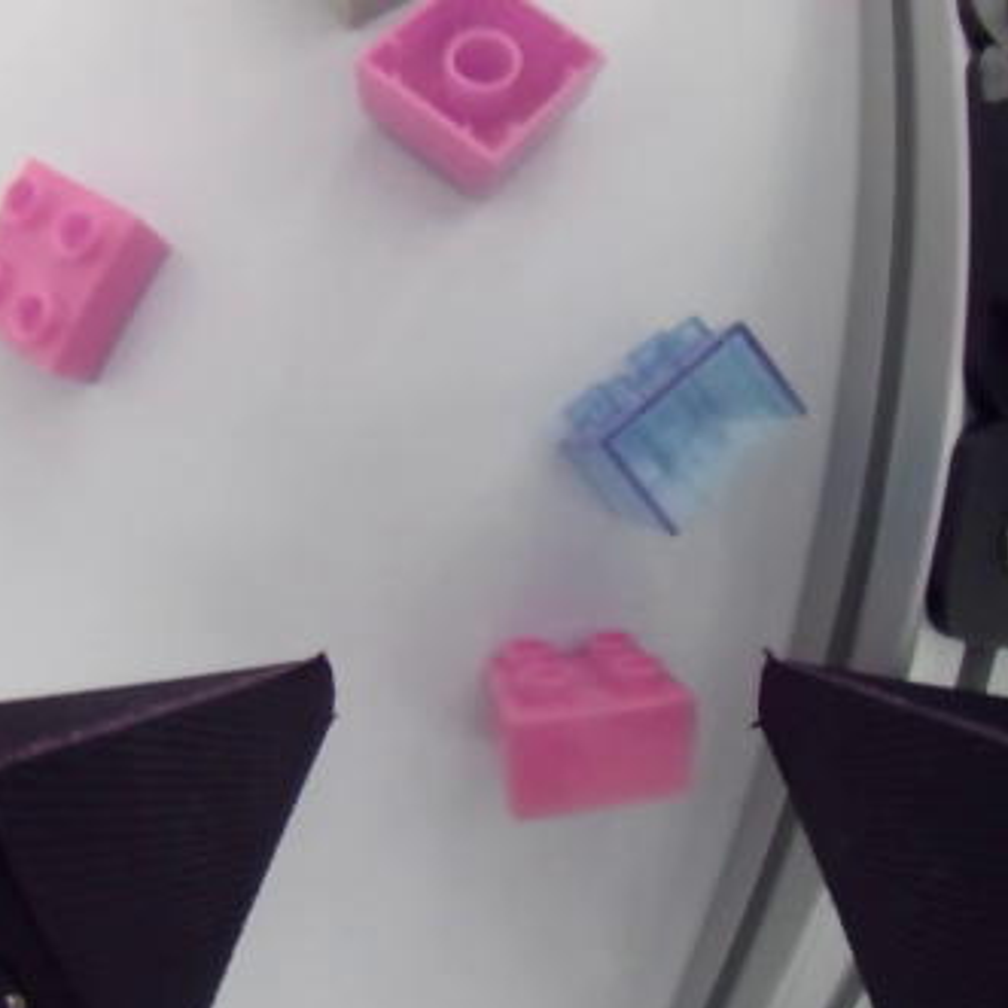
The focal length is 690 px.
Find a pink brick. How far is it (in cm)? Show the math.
Position in the image: (595, 726)
Endpoints: (496, 733), (691, 703)
Apparent span = √((691 − 496)² + (733 − 703)²) = 197 px
True span ≈ 3.1 cm
Distance from the camera = focal length × true span ÷ apparent span = 690 × 3.1 ÷ 197 = 10.9 cm
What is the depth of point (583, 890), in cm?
14.1
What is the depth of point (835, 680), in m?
0.083
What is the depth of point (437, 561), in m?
0.129
